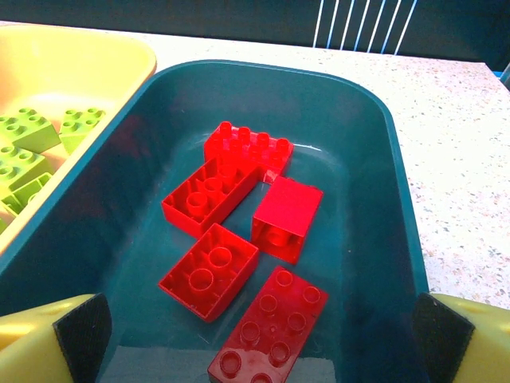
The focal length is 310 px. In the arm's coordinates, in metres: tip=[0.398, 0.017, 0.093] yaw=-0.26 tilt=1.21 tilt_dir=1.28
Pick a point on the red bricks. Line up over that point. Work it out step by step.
Red bricks: at (283, 216)
Where the gripper would land: (251, 367)
Offset right in the image: about 0.017 m
Offset up in the image: about 0.076 m
Image right, in the arm's axes = (cos(yaw), sin(yaw)) = (cos(-0.26), sin(-0.26)) = (0.966, -0.257)
Image up, in the arm's axes = (-sin(yaw), cos(yaw)) = (0.257, 0.966)
Move = offset right * image right + offset up * image up = 0.017 * (0.966, -0.257) + 0.076 * (0.257, 0.966) = (0.036, 0.069) m
Target = tip + move = (0.398, 0.017) + (0.036, 0.069) = (0.434, 0.086) m
Distance to move = sqrt(0.036^2 + 0.069^2) = 0.078 m
Lined up already (within 0.02 m)? 0.078 >= 0.02, so no
